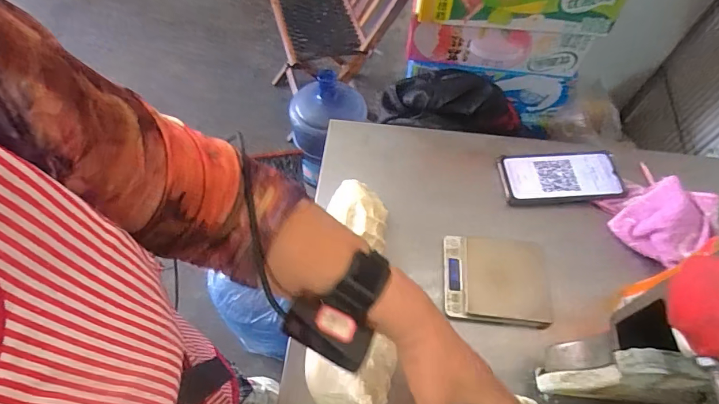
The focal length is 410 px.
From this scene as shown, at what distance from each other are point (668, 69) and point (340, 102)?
875 mm

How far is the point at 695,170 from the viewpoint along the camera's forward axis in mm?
625

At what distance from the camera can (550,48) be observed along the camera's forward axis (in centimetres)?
81.9

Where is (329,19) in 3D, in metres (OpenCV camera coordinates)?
(-0.101, -0.623, 1.405)

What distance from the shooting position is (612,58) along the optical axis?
1.079 meters

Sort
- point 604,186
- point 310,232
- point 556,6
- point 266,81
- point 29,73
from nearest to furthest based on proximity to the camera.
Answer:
point 29,73 → point 310,232 → point 604,186 → point 556,6 → point 266,81

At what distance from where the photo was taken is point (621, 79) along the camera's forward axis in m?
1.106

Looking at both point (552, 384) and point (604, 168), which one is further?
point (604, 168)

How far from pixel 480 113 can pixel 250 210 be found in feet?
1.949

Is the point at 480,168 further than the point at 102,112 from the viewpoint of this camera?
Yes

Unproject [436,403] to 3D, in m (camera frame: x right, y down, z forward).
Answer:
(0.060, 0.156, 0.318)

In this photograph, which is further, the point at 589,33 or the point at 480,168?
the point at 589,33

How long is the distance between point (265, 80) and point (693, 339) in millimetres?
1848

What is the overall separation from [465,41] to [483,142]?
307mm

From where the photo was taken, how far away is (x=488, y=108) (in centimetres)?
78.7

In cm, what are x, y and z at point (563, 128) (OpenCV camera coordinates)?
(46.3, -16.7, 93.3)

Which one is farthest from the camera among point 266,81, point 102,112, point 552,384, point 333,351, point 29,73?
point 266,81

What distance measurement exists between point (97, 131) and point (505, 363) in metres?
0.462

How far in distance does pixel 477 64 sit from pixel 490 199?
418mm

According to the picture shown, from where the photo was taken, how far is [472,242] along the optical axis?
526mm

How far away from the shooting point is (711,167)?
61.3 centimetres

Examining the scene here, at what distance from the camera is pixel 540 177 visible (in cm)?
58.5

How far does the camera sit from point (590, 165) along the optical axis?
1.950 ft
